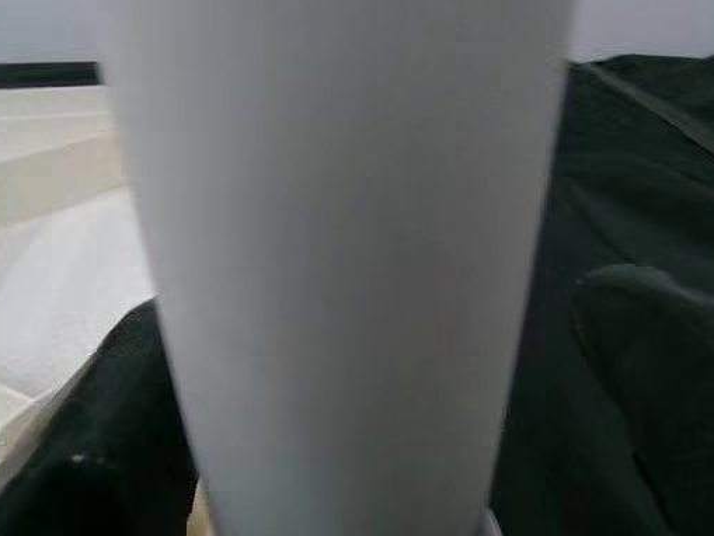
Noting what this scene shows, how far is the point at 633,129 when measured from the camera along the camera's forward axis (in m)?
0.318

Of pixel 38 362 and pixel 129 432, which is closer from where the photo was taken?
pixel 129 432

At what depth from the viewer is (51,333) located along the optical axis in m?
0.183

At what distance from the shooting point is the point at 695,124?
318mm

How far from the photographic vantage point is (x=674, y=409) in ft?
0.225

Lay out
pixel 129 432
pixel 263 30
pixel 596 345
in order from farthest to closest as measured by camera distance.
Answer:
1. pixel 596 345
2. pixel 129 432
3. pixel 263 30

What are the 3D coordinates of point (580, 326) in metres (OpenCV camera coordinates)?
(0.038, 0.010, 0.095)

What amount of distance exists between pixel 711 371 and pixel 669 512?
0.018 meters

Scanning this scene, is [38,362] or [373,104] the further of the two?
[38,362]

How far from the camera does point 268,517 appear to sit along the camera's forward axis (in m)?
0.062

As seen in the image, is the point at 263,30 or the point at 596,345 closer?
the point at 263,30

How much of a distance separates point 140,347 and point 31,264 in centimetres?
18.9

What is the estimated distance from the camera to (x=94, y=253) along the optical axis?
0.230 metres

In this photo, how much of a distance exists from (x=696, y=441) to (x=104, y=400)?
6.8 centimetres

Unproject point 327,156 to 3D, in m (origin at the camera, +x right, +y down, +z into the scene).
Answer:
(-0.002, -0.009, 0.044)

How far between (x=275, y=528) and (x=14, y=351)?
0.150 m

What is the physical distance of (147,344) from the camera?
0.068 metres

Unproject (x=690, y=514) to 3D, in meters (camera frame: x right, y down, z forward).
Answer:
(0.039, 0.028, 0.065)

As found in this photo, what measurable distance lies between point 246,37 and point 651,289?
67 millimetres

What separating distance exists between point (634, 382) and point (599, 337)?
0.011 metres

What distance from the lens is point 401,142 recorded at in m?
0.044

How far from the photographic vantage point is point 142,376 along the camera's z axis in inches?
2.52

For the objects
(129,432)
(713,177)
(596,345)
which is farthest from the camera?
(713,177)
